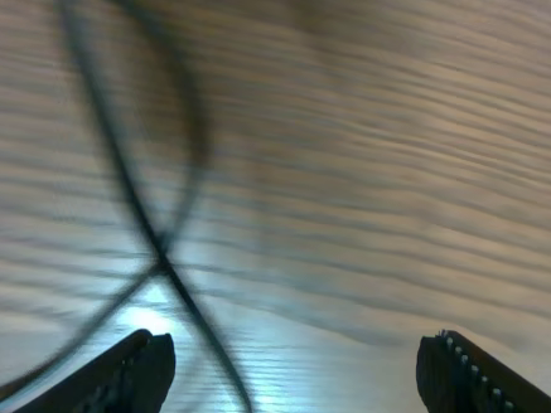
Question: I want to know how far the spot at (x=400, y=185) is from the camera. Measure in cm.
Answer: Roughly 19 centimetres

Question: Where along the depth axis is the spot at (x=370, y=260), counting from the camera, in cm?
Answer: Roughly 20 centimetres

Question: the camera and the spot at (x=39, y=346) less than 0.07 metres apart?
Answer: No

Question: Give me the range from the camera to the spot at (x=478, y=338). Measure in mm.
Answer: Roughly 219 millimetres

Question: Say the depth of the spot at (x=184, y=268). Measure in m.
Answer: Roughly 0.18 metres

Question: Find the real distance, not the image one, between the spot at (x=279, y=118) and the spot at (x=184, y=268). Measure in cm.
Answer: Roughly 8 centimetres

